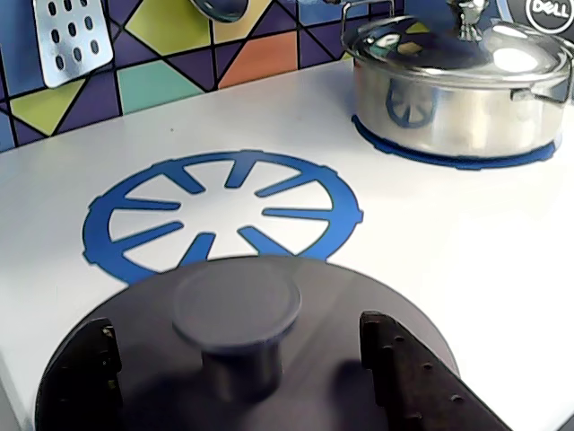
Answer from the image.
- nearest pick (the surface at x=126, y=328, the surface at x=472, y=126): the surface at x=126, y=328
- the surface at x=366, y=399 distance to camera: 4.8 inches
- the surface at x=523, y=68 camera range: 8.6 inches
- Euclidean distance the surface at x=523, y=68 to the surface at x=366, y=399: 6.0 inches
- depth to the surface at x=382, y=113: 9.5 inches
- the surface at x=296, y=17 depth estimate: 13.5 inches
